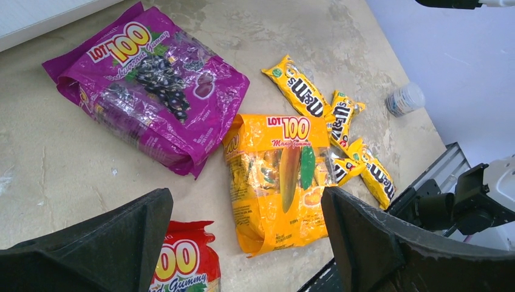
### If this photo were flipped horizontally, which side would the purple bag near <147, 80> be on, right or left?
right

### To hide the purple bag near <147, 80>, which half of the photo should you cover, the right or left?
left

